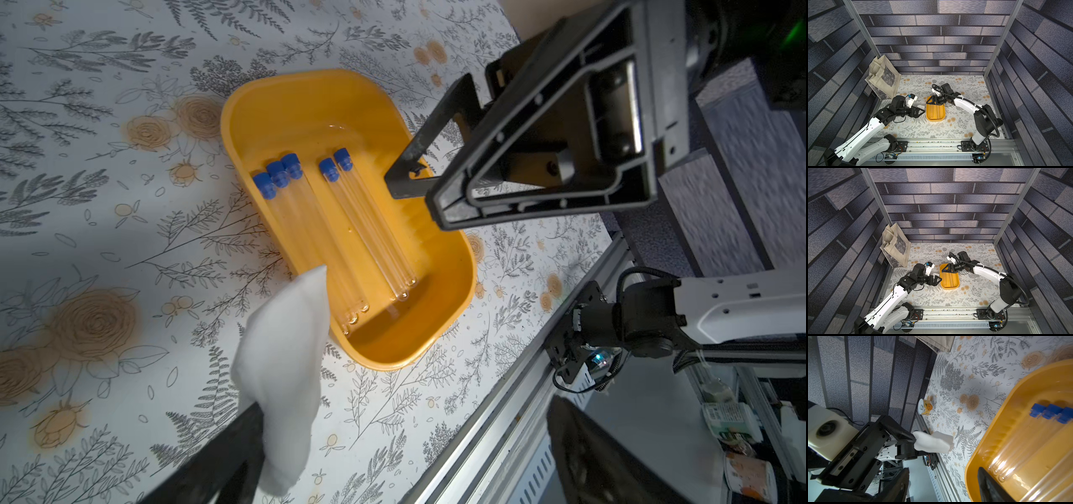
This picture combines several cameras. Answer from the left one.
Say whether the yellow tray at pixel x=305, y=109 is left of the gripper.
Yes
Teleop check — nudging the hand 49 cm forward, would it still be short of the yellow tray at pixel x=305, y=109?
No
